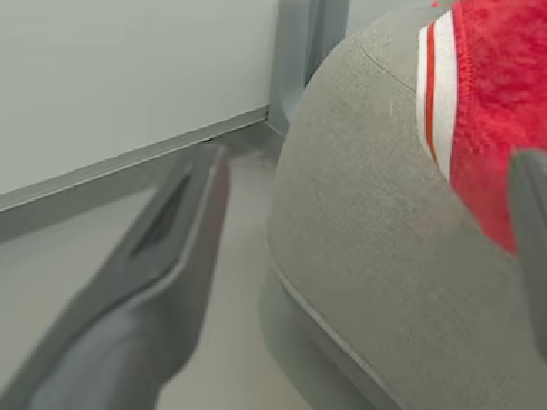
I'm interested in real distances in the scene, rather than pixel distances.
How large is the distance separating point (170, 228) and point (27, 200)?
692 mm

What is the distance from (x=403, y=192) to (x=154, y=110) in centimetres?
39.6

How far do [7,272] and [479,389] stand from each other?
505 millimetres

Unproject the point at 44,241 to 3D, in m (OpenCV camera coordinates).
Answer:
(-0.244, 0.037, 0.779)

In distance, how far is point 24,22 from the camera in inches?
24.79

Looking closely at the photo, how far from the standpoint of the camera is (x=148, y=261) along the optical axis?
9.2 cm

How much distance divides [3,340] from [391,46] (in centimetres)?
45.3

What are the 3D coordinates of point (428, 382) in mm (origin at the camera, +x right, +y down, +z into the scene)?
(110, 124, 481)

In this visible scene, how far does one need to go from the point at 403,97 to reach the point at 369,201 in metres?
0.08

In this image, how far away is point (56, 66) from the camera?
67.3 cm

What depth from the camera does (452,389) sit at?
1.519 ft

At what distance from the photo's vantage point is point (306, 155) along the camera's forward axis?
537 mm

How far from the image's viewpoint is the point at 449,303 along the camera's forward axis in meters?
0.44

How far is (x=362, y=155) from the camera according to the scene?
1.587 ft

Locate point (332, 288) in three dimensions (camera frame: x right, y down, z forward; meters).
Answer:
(0.049, 0.064, 0.544)

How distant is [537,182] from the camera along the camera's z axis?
0.10 metres

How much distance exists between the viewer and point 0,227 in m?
0.79

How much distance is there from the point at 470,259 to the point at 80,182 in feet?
1.62
